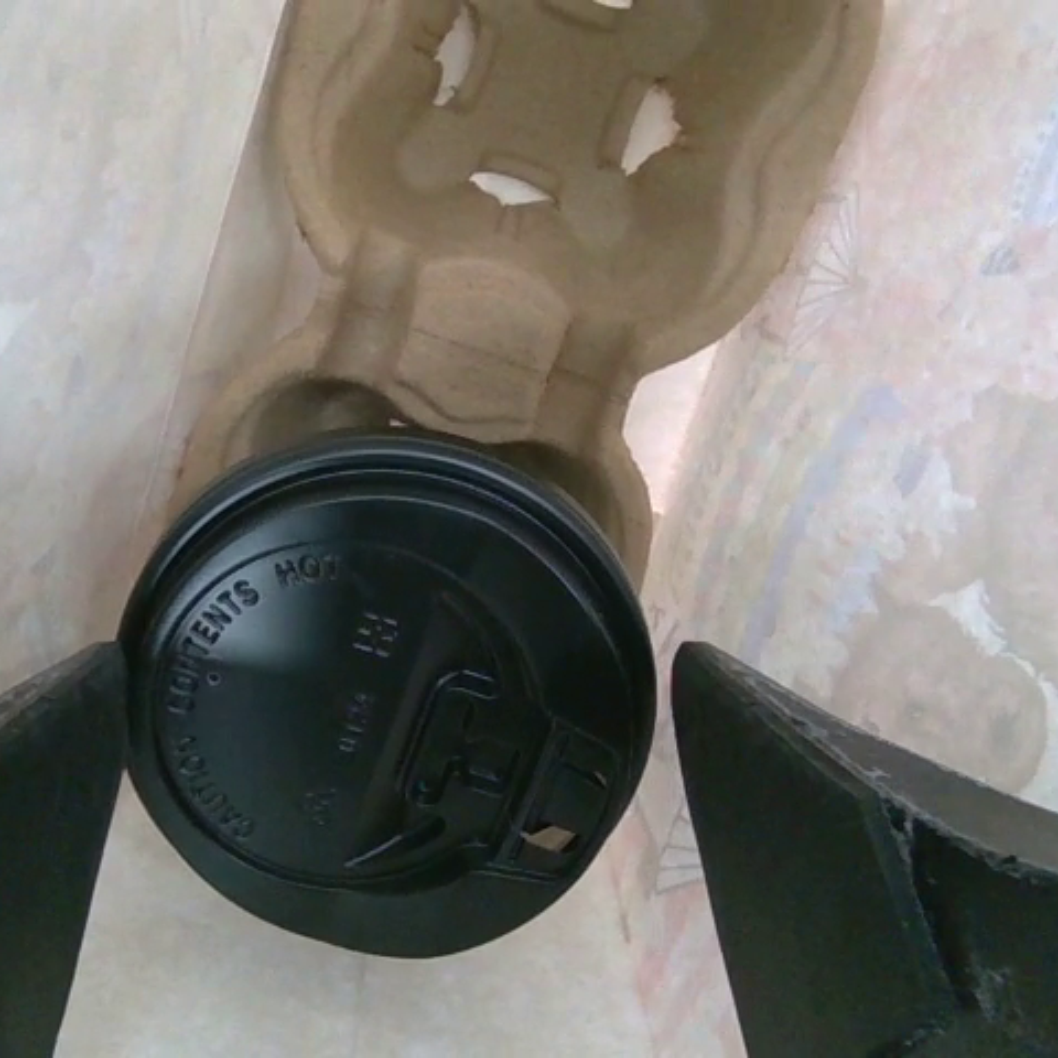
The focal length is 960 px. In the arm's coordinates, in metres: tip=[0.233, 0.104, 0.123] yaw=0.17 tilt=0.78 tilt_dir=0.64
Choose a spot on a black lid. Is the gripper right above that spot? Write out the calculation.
Black lid: pixel (382, 633)
Going straight down, the gripper lands at: (400, 666)
Gap right in the picture: about -0.006 m
Gap up in the picture: about 0.009 m
Picture right, in the arm's axes = (cos(yaw), sin(yaw)) = (cos(0.17), sin(0.17)) = (0.986, 0.169)
Picture up, in the arm's axes = (-sin(yaw), cos(yaw)) = (-0.169, 0.986)
Move = gap right * picture right + gap up * picture up = -0.006 * (0.986, 0.169) + 0.009 * (-0.169, 0.986) = (-0.007, 0.008) m
Target = tip + move = (0.233, 0.104) + (-0.007, 0.008) = (0.226, 0.112) m
Distance to move = sqrt((-0.007)^2 + 0.008^2) = 0.011 m
Lined up (within 0.02 m)? 0.011 < 0.02, so yes
